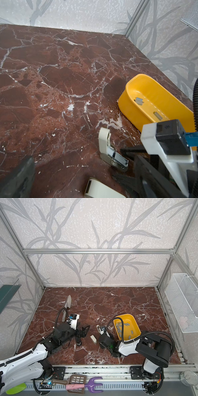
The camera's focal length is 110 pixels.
### Must the jaws be moved left so they line up with the yellow tray located at (131, 110)? Write 1 for yes and 0 for no.
0

### If the gripper moves 400 millimeters in the direction it points, is it still short of the yellow tray located at (131, 110), or not? Write 1 for yes and 0 for no.
0

